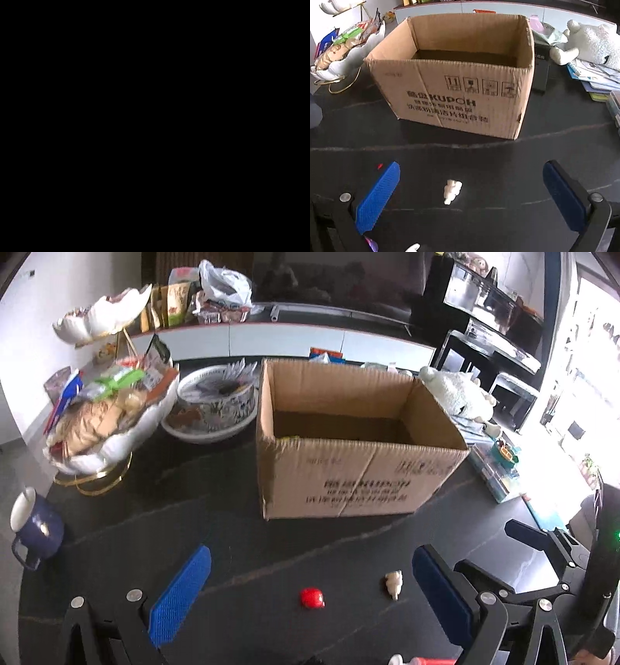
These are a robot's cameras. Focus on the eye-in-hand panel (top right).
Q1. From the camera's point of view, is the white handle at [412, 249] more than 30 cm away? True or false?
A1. false

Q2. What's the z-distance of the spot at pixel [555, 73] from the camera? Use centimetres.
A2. 37.4 cm

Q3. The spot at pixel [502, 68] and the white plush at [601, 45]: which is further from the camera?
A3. the white plush at [601, 45]

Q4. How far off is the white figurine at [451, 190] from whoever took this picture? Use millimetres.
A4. 223 mm

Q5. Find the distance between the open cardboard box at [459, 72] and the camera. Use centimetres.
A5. 18.0 cm

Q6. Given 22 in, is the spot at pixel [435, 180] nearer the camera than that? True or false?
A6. true

